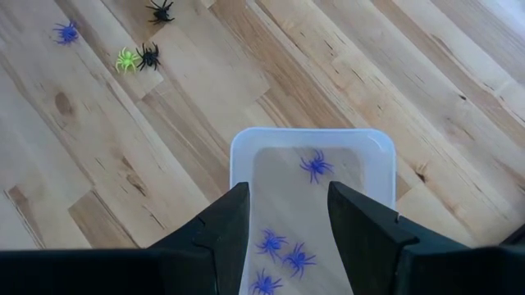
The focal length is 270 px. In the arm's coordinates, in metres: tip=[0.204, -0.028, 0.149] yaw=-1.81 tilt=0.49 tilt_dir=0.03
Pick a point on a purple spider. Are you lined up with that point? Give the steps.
Purple spider: at (316, 166)
Where the gripper would land: (301, 183)
Error right in the image: about 0.014 m
Error up in the image: about 0.017 m
Image right, in the arm's axes = (cos(yaw), sin(yaw)) = (cos(-1.81), sin(-1.81)) = (-0.237, -0.972)
Image up, in the arm's axes = (-sin(yaw), cos(yaw)) = (0.972, -0.237)
Move = error right * image right + error up * image up = 0.014 * (-0.237, -0.972) + 0.017 * (0.972, -0.237) = (0.013, -0.018) m
Goal = tip + move = (0.204, -0.028) + (0.013, -0.018) = (0.217, -0.046) m
Length of the move = sqrt(0.013^2 + (-0.018)^2) = 0.022 m
Lined up (within 0.02 m)? 0.022 >= 0.02, so no
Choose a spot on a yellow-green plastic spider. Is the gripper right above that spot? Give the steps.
Yellow-green plastic spider: at (126, 58)
Where the gripper would land: (301, 183)
Error right in the image: about -0.197 m
Error up in the image: about 0.141 m
Image right, in the arm's axes = (cos(yaw), sin(yaw)) = (cos(-1.81), sin(-1.81)) = (-0.237, -0.972)
Image up, in the arm's axes = (-sin(yaw), cos(yaw)) = (0.972, -0.237)
Move = error right * image right + error up * image up = -0.197 * (-0.237, -0.972) + 0.141 * (0.972, -0.237) = (0.184, 0.158) m
Goal = tip + move = (0.204, -0.028) + (0.184, 0.158) = (0.388, 0.130) m
Length of the move = sqrt(0.184^2 + 0.158^2) = 0.243 m
Lined up (within 0.02 m)? 0.243 >= 0.02, so no
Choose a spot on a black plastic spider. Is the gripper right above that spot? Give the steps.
Black plastic spider: at (161, 15)
Where the gripper would land: (301, 183)
Error right in the image: about -0.158 m
Error up in the image: about 0.191 m
Image right, in the arm's axes = (cos(yaw), sin(yaw)) = (cos(-1.81), sin(-1.81)) = (-0.237, -0.972)
Image up, in the arm's axes = (-sin(yaw), cos(yaw)) = (0.972, -0.237)
Move = error right * image right + error up * image up = -0.158 * (-0.237, -0.972) + 0.191 * (0.972, -0.237) = (0.223, 0.108) m
Goal = tip + move = (0.204, -0.028) + (0.223, 0.108) = (0.427, 0.080) m
Length of the move = sqrt(0.223^2 + 0.108^2) = 0.248 m
Lined up (within 0.02 m)? 0.248 >= 0.02, so no
